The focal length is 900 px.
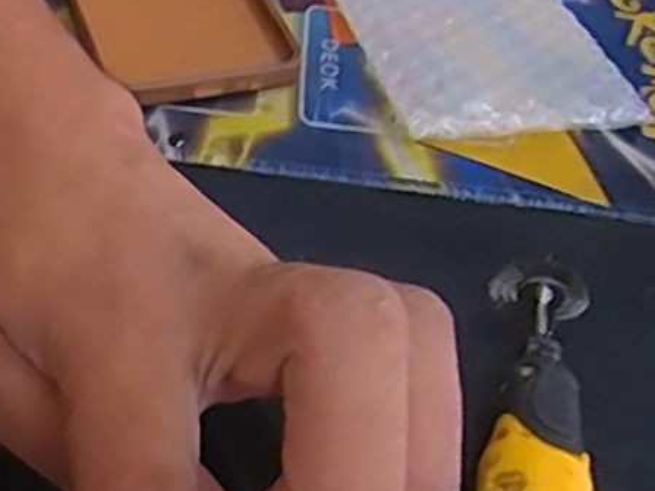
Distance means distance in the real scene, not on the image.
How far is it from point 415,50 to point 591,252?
3.82 inches

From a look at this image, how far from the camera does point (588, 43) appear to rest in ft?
1.198

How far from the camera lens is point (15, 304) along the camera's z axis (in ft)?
0.596

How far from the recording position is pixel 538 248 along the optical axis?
0.313 meters

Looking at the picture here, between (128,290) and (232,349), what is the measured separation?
28mm

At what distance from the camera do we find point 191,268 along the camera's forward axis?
6.90 inches

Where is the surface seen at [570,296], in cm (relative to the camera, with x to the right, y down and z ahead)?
(7.6, 1.6, 31.1)

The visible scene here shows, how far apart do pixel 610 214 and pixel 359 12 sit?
0.122 metres

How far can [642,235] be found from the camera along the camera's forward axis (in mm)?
312

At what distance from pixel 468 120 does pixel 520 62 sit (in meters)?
0.038

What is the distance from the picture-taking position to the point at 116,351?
0.547ft

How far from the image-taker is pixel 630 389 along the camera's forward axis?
12.23 inches

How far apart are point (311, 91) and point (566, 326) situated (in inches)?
4.77

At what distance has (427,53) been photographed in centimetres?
34.5

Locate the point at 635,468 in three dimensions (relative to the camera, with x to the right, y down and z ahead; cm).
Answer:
(9.5, 7.0, 31.4)

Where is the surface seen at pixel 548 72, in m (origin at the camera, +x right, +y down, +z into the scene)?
(0.077, -0.063, 0.344)

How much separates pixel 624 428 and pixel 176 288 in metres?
0.193

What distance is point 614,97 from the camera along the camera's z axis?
0.344 meters
